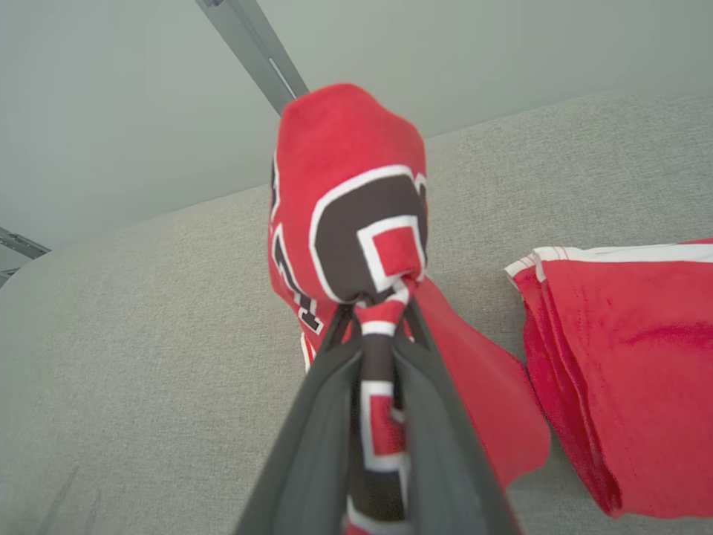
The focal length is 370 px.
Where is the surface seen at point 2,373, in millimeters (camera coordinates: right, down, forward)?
(-422, 126, 430)

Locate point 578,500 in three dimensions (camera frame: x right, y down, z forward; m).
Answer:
(0.125, 0.131, 0.201)

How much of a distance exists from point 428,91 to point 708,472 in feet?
1.989

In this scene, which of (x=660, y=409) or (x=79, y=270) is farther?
(x=79, y=270)

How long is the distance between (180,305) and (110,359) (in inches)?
3.53

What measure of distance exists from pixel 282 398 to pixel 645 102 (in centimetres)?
40.5

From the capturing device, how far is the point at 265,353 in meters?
0.308

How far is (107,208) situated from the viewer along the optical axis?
3.130 ft

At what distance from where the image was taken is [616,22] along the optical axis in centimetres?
49.4

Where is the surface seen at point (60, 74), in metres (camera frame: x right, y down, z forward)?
(-0.517, -0.337, 0.630)

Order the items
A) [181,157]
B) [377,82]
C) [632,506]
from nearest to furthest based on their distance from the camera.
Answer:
[632,506] < [377,82] < [181,157]

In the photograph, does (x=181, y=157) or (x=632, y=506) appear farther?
(x=181, y=157)

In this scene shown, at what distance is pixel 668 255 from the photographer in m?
0.213

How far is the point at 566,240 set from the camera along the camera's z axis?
27.3 centimetres

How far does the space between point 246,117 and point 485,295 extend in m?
0.597

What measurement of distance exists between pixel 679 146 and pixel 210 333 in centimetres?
42.8

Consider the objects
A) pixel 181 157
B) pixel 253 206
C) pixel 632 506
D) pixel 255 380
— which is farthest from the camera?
pixel 181 157

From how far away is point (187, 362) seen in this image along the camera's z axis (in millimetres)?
331

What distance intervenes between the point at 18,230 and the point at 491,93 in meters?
1.324

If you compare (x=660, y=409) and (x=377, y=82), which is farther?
(x=377, y=82)

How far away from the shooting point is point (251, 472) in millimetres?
267

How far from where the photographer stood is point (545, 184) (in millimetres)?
305

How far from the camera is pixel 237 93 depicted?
2.121 ft
